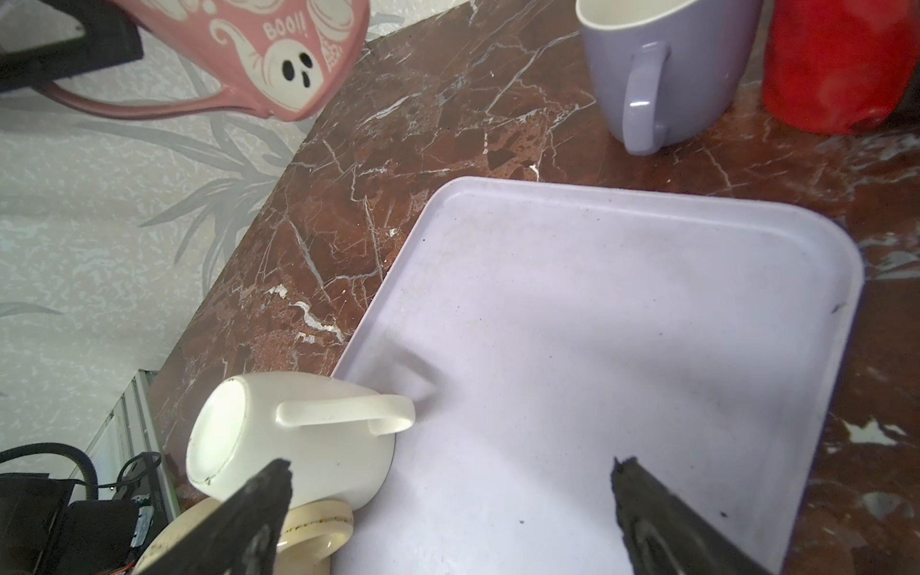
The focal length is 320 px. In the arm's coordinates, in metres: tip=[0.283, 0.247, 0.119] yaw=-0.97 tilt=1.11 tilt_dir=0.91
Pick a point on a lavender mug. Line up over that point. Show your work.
Lavender mug: at (666, 51)
Spot straight below the gripper: (551, 487)
Error right in the picture ≈ 0.110 m
Error up in the picture ≈ 0.169 m
Picture right, in the arm's axes = (cos(yaw), sin(yaw)) = (cos(-0.97), sin(-0.97)) = (0.565, -0.825)
Picture up, in the arm's axes = (-sin(yaw), cos(yaw)) = (0.825, 0.565)
Move = error right × picture right + error up × picture up = 0.110 × (0.565, -0.825) + 0.169 × (0.825, 0.565) = (0.202, 0.005) m
New position = tip + move = (0.283, 0.247) + (0.202, 0.005) = (0.485, 0.252) m
Length of the move = √(0.202² + 0.005²) = 0.202 m
Lined up to begin with (within 0.02 m)? 0.202 ≥ 0.02, so no
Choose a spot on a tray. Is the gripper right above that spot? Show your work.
Tray: at (586, 326)
Spot straight below the gripper: (551, 487)
Error right in the picture ≈ 0.037 m
Error up in the picture ≈ 0.078 m
Picture right, in the arm's axes = (cos(yaw), sin(yaw)) = (cos(-0.97), sin(-0.97)) = (0.565, -0.825)
Picture up, in the arm's axes = (-sin(yaw), cos(yaw)) = (0.825, 0.565)
Move = error right × picture right + error up × picture up = 0.037 × (0.565, -0.825) + 0.078 × (0.825, 0.565) = (0.085, 0.014) m
New position = tip + move = (0.283, 0.247) + (0.085, 0.014) = (0.368, 0.261) m
Length of the move = √(0.085² + 0.014²) = 0.086 m
Lined up (within 0.02 m)? 0.086 ≥ 0.02, so no
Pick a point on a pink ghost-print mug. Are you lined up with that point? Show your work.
Pink ghost-print mug: at (279, 51)
Spot straight below the gripper: (551, 487)
Error right in the picture ≈ -0.043 m
Error up in the picture ≈ 0.155 m
Picture right, in the arm's axes = (cos(yaw), sin(yaw)) = (cos(-0.97), sin(-0.97)) = (0.565, -0.825)
Picture up, in the arm's axes = (-sin(yaw), cos(yaw)) = (0.825, 0.565)
Move = error right × picture right + error up × picture up = -0.043 × (0.565, -0.825) + 0.155 × (0.825, 0.565) = (0.104, 0.123) m
New position = tip + move = (0.283, 0.247) + (0.104, 0.123) = (0.387, 0.370) m
Length of the move = √(0.104² + 0.123²) = 0.161 m
Lined up (within 0.02 m)? 0.161 ≥ 0.02, so no
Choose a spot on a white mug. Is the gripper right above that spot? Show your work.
White mug: at (321, 422)
Spot straight below the gripper: (551, 487)
Error right in the picture ≈ -0.103 m
Error up in the picture ≈ 0.030 m
Picture right, in the arm's axes = (cos(yaw), sin(yaw)) = (cos(-0.97), sin(-0.97)) = (0.565, -0.825)
Picture up, in the arm's axes = (-sin(yaw), cos(yaw)) = (0.825, 0.565)
Move = error right × picture right + error up × picture up = -0.103 × (0.565, -0.825) + 0.030 × (0.825, 0.565) = (-0.033, 0.102) m
New position = tip + move = (0.283, 0.247) + (-0.033, 0.102) = (0.250, 0.349) m
Length of the move = √((-0.033)² + 0.102²) = 0.107 m
Lined up (within 0.02 m)? 0.107 ≥ 0.02, so no
